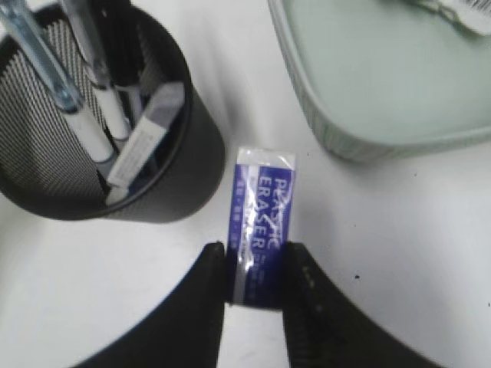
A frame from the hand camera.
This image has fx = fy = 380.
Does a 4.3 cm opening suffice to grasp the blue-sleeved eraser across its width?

Yes.

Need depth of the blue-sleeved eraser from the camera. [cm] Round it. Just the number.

12

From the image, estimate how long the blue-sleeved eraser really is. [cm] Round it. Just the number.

5

